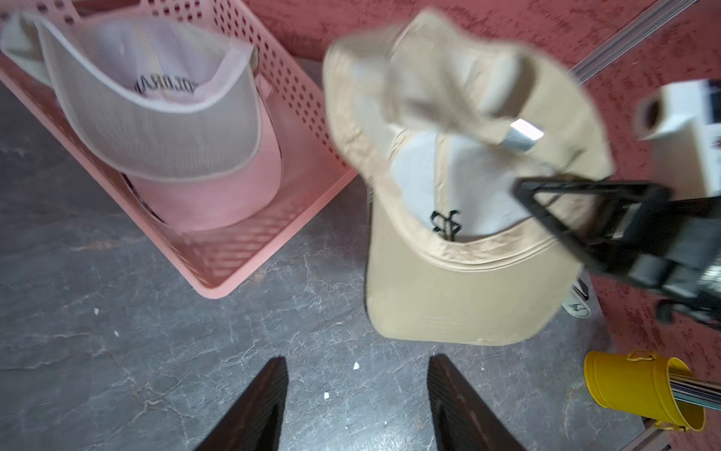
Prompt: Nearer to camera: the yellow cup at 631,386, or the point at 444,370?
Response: the point at 444,370

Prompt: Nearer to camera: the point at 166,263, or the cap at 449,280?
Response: the cap at 449,280

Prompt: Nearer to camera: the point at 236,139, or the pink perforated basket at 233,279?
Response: the pink perforated basket at 233,279

